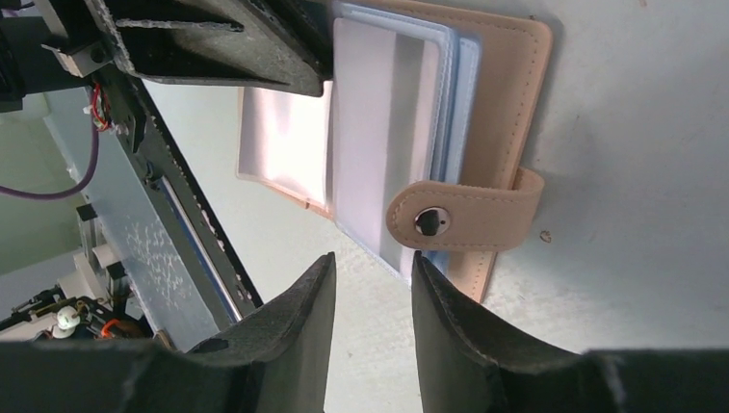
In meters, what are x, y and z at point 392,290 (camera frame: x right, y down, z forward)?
(0.014, 0.040, 0.199)

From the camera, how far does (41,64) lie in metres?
0.361

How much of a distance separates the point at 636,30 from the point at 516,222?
5.4 cm

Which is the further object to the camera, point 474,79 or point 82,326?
point 82,326

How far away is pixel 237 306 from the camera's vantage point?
37.5 cm

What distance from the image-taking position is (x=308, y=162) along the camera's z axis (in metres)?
0.197

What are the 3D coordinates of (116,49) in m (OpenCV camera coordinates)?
(-0.097, -0.061, 0.166)

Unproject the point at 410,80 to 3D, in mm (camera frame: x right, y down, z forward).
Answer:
(14, -39, 129)

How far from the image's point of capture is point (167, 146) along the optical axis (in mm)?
359

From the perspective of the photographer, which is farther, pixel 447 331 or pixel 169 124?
pixel 169 124

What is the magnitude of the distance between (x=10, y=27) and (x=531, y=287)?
43.9 cm

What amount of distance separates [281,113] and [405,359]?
0.137 m

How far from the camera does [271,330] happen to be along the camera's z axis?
0.082 metres

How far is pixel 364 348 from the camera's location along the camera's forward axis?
0.237 m

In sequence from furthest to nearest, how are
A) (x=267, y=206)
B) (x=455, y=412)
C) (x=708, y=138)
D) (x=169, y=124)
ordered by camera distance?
(x=169, y=124), (x=267, y=206), (x=708, y=138), (x=455, y=412)

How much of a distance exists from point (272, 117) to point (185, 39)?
50mm

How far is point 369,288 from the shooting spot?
0.213m

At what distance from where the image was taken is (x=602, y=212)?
114 millimetres

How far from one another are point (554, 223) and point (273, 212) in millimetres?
177

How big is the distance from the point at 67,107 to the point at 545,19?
0.704 metres

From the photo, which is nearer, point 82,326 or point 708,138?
point 708,138

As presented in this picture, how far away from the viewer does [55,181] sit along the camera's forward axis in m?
1.506

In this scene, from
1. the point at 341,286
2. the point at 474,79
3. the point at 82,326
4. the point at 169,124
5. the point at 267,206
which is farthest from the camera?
the point at 82,326
